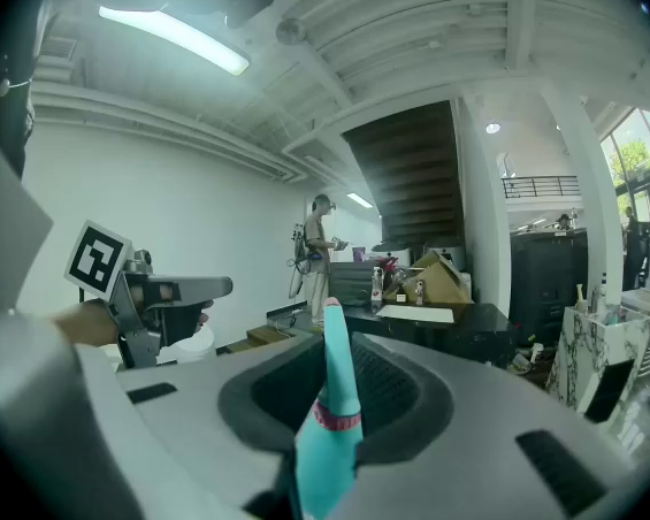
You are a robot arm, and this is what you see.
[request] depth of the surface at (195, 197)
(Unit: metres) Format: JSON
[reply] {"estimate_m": 1.73}
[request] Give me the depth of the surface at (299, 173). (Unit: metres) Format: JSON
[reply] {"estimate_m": 2.44}
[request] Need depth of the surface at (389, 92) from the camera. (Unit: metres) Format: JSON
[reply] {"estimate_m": 1.09}
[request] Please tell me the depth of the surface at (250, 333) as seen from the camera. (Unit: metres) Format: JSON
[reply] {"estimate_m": 2.15}
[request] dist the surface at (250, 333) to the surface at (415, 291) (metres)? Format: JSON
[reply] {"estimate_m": 2.07}
